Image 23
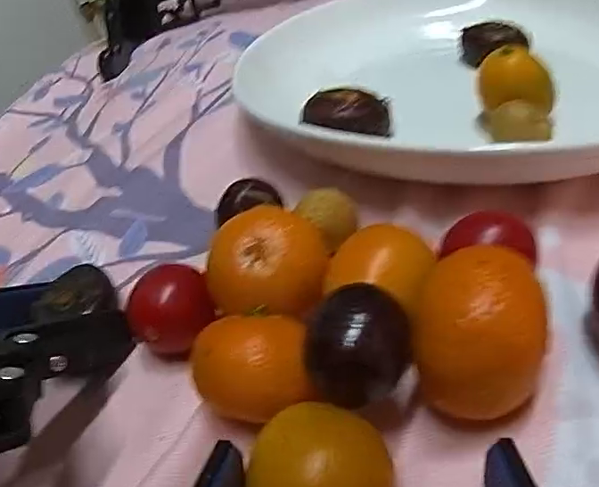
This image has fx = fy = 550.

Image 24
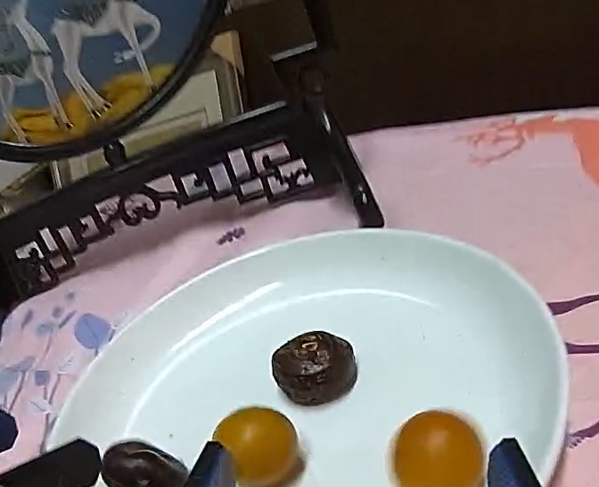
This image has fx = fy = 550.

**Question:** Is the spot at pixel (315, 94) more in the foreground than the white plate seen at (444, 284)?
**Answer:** No

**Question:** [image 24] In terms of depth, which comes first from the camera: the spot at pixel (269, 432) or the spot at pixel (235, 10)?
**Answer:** The spot at pixel (269, 432)

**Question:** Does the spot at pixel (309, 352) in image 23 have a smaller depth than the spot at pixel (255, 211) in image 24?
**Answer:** Yes

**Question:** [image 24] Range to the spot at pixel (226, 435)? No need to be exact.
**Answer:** Approximately 9 inches

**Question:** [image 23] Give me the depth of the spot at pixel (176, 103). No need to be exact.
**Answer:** Approximately 14 inches

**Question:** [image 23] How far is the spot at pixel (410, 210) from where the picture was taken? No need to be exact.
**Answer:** Approximately 8 inches

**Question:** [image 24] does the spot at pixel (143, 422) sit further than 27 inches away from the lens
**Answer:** No

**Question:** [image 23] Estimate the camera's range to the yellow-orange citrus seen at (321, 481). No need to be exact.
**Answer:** Approximately 4 inches

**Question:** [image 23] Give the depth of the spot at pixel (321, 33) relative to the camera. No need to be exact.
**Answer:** Approximately 14 inches

